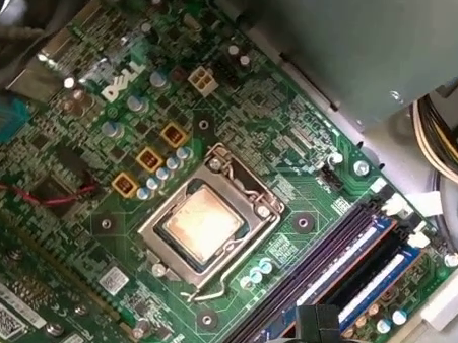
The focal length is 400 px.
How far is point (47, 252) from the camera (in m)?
0.21
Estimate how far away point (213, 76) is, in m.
0.21
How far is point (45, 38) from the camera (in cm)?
16.0
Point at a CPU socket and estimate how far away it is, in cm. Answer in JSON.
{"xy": [218, 216], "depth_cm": 21.3}
